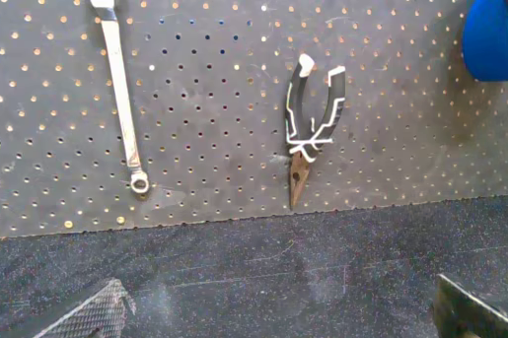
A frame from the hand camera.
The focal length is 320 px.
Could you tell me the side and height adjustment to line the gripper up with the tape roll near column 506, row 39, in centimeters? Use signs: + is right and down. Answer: [19.6, -5.8]
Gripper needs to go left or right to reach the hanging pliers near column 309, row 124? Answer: right
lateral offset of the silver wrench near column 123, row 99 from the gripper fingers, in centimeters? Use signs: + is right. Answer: -14.9
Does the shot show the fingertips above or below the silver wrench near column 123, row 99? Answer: below
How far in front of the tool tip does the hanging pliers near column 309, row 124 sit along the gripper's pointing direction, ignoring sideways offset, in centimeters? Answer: 26.6
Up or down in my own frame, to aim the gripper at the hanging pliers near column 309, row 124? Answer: down
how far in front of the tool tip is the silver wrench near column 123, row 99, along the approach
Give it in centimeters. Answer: 21.4
